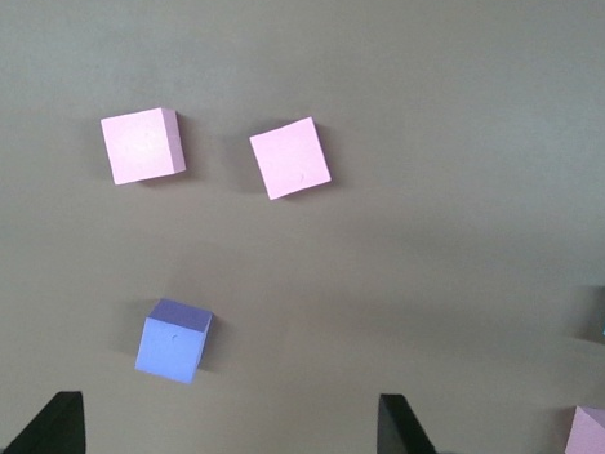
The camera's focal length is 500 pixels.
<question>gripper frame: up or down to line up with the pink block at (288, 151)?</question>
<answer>To aim directly at the pink block at (288, 151), the end effector must shift, in its own frame, up.</answer>
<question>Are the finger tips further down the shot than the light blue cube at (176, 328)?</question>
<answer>Yes.</answer>
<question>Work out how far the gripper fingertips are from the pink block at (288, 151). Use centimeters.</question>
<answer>The fingertips are 33.5 centimeters from the pink block at (288, 151).</answer>
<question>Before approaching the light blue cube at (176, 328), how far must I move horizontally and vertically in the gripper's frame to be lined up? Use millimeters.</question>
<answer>The alignment correction needed for the light blue cube at (176, 328) in the end effector's frame is 77 millimeters to the left and 63 millimeters down.</answer>
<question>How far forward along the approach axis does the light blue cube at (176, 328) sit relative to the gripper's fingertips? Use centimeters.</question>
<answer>It's 33.7 centimeters.</answer>
